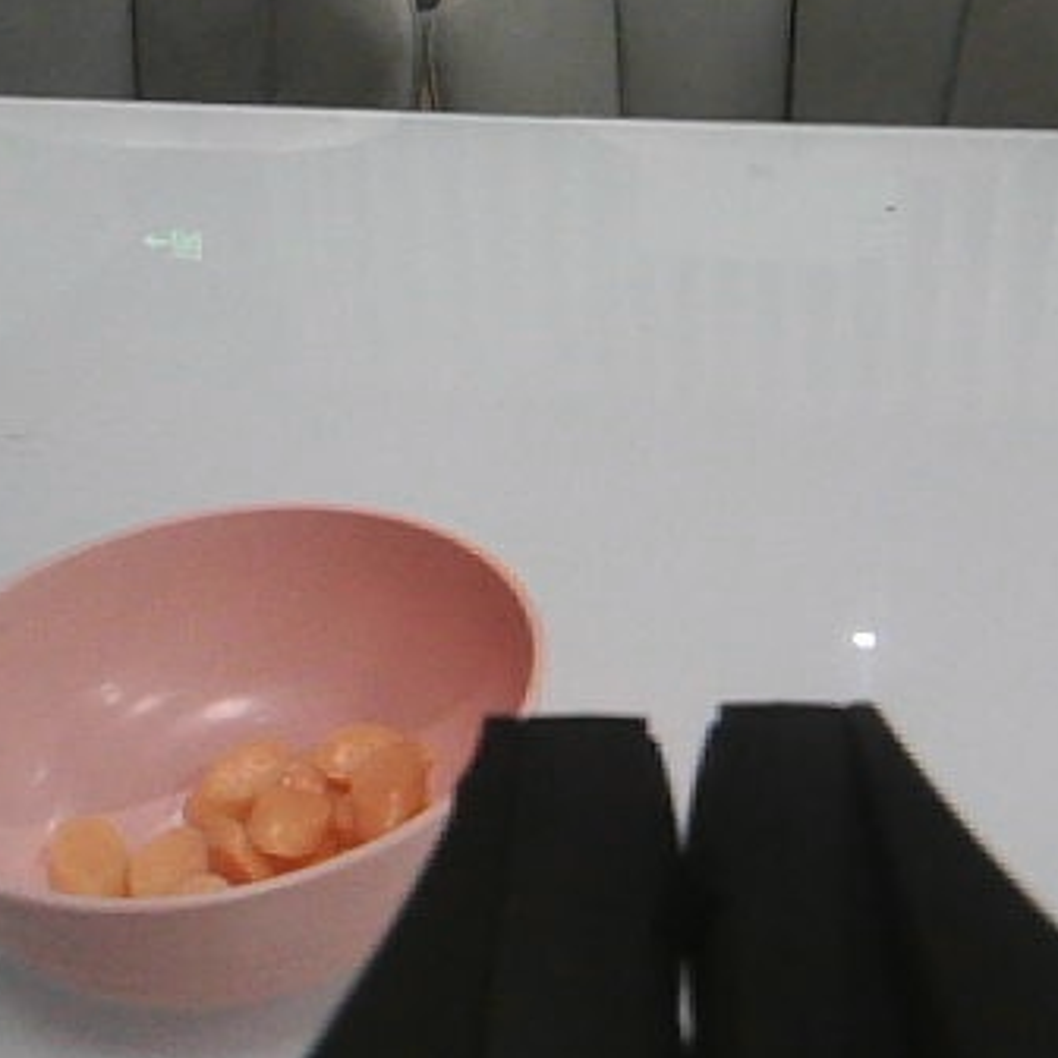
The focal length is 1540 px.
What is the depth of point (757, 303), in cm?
63.8
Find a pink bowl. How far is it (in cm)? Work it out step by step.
Pixel: (168, 643)
Opposite edges: (39, 971), (328, 509)
Size in pixels = √((328 - 39)² + (971 - 509)²) = 545 px
Physical size ≈ 12.9 cm
Depth = focal length × physical size / size in pixels = 1540 × 12.9 / 545 = 36.5 cm
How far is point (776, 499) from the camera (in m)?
0.499
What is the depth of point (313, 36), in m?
1.063
